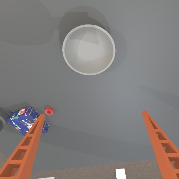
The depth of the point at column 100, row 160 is 47.3cm.
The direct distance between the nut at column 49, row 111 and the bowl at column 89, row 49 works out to 17.6cm.
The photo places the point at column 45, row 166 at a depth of 50.0cm.
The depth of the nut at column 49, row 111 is 32.3cm.
